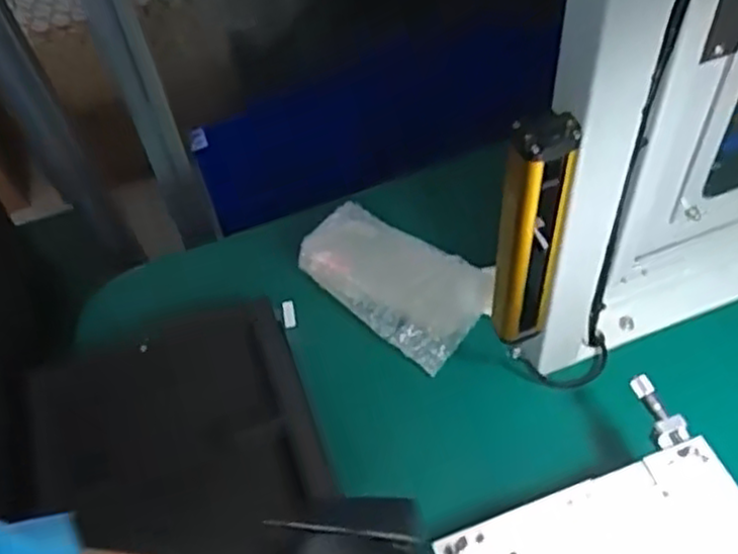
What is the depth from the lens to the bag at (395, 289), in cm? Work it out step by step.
Opposite edges: (323, 220), (469, 332)
Actual size across the view ≈ 18.0 cm
Size in pixels = √((469 − 323)² + (332 − 220)²) = 184 px
Focal length ≈ 740 px
Depth = focal length × actual size ÷ size in pixels = 740 × 18.0 ÷ 184 = 72.4 cm
